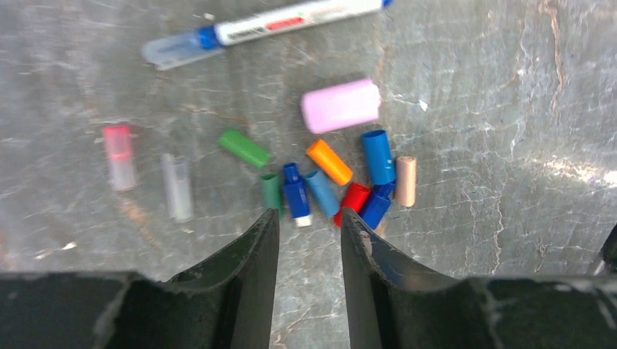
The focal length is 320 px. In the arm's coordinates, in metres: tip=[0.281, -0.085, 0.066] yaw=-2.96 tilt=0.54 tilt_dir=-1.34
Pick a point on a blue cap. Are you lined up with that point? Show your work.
Blue cap: at (316, 179)
Going straight down, the gripper lands at: (312, 179)
Gap right in the image ≈ 0.003 m
Gap up in the image ≈ -0.001 m
Image right, in the arm's axes = (cos(yaw), sin(yaw)) = (cos(-2.96), sin(-2.96)) = (-0.984, -0.181)
Image up, in the arm's axes = (-sin(yaw), cos(yaw)) = (0.181, -0.984)
Move = gap right × image right + gap up × image up = 0.003 × (-0.984, -0.181) + (-0.001) × (0.181, -0.984) = (-0.003, 0.000) m
New position = tip + move = (0.281, -0.085) + (-0.003, 0.000) = (0.278, -0.085) m
Length of the move = √((-0.003)² + 0.000²) = 0.003 m
Lined up (within 0.02 m)? 0.003 < 0.02, so yes
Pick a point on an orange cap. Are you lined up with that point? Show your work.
Orange cap: at (320, 153)
Going straight down, the gripper lands at: (312, 179)
Gap right in the image ≈ 0.005 m
Gap up in the image ≈ 0.017 m
Image right, in the arm's axes = (cos(yaw), sin(yaw)) = (cos(-2.96), sin(-2.96)) = (-0.984, -0.181)
Image up, in the arm's axes = (-sin(yaw), cos(yaw)) = (0.181, -0.984)
Move = gap right × image right + gap up × image up = 0.005 × (-0.984, -0.181) + 0.017 × (0.181, -0.984) = (-0.002, -0.018) m
New position = tip + move = (0.281, -0.085) + (-0.002, -0.018) = (0.279, -0.103) m
Length of the move = √((-0.002)² + (-0.018)²) = 0.018 m
Lined up (within 0.02 m)? 0.018 < 0.02, so yes
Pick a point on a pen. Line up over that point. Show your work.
Pen: at (187, 47)
Going straight down, the gripper lands at: (312, 179)
Gap right in the image ≈ -0.067 m
Gap up in the image ≈ 0.075 m
Image right, in the arm's axes = (cos(yaw), sin(yaw)) = (cos(-2.96), sin(-2.96)) = (-0.984, -0.181)
Image up, in the arm's axes = (-sin(yaw), cos(yaw)) = (0.181, -0.984)
Move = gap right × image right + gap up × image up = -0.067 × (-0.984, -0.181) + 0.075 × (0.181, -0.984) = (0.080, -0.062) m
New position = tip + move = (0.281, -0.085) + (0.080, -0.062) = (0.361, -0.147) m
Length of the move = √(0.080² + (-0.062)²) = 0.101 m
Lined up to begin with (within 0.02 m)? 0.101 ≥ 0.02, so no
